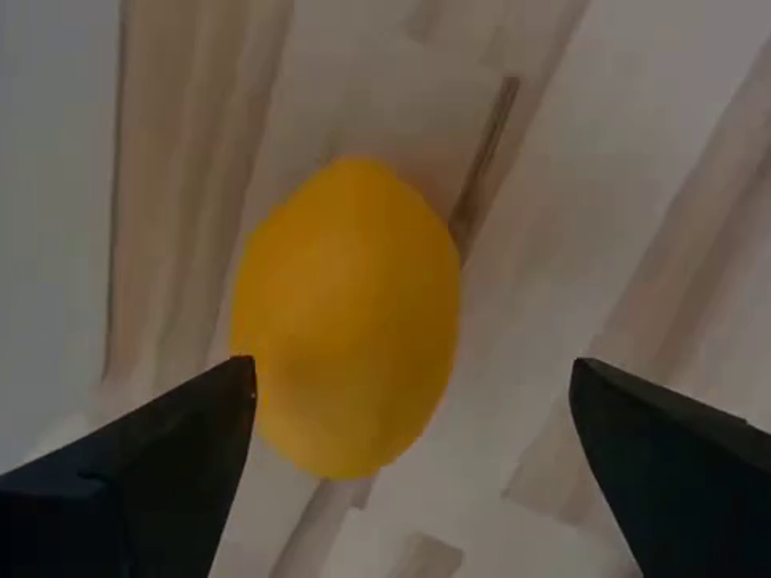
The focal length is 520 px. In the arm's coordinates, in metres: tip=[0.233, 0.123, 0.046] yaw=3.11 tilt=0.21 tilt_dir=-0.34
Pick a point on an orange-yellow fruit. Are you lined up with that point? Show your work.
Orange-yellow fruit: pixel (347, 312)
Spot straight below the gripper: (429, 357)
Offset right in the picture ≈ -0.017 m
Offset up in the picture ≈ 0.012 m
Picture right, in the arm's axes = (cos(yaw), sin(yaw)) = (cos(3.11), sin(3.11)) = (-1.000, 0.032)
Picture up, in the arm's axes = (-sin(yaw), cos(yaw)) = (-0.032, -1.000)
Move = offset right · picture right + offset up · picture up = -0.017 · (-1.000, 0.032) + 0.012 · (-0.032, -1.000) = (0.017, -0.013) m
Goal = tip + move = (0.233, 0.123) + (0.017, -0.013) = (0.250, 0.110) m
Length of the move = √(0.017² + (-0.013)²) = 0.021 m
Lined up (within 0.02 m)? 0.021 ≥ 0.02, so no
